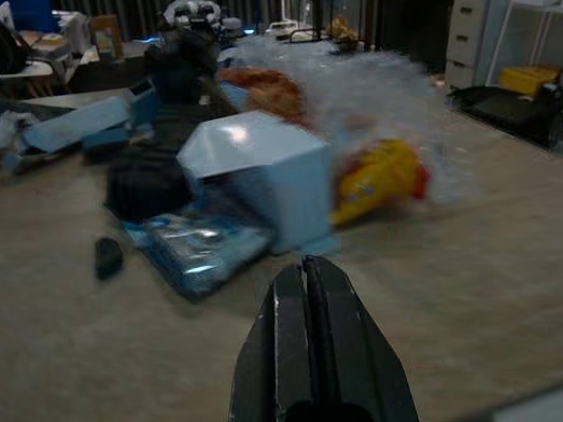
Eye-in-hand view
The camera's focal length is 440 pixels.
<question>So how far away from us is the white box at <262, 168> in this picture, in centimetres?</question>
<answer>about 25.1cm</answer>
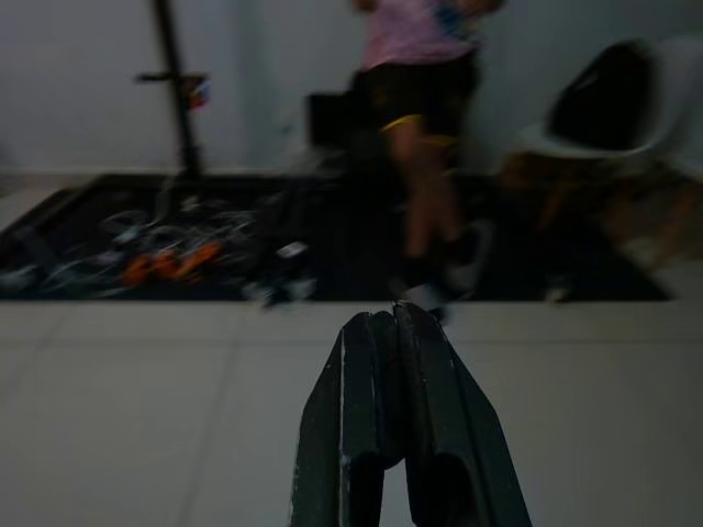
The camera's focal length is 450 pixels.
<question>So how far away from us is the spot at <415, 27> in this picture, in centimetres?</question>
<answer>about 112.6cm</answer>
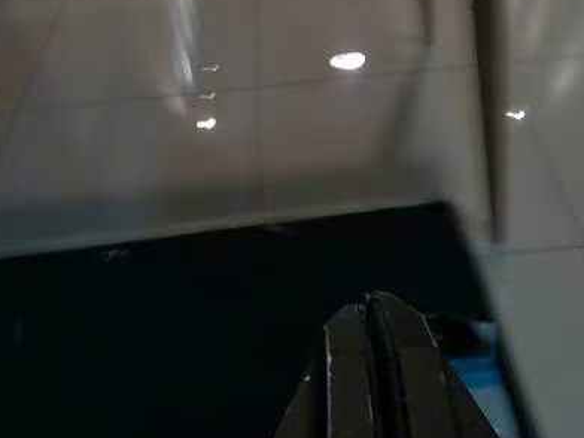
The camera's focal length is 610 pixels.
<question>So how far away from us is the wrapper at <480, 376> in this picture, in centimetres?</question>
<answer>about 82.8cm</answer>
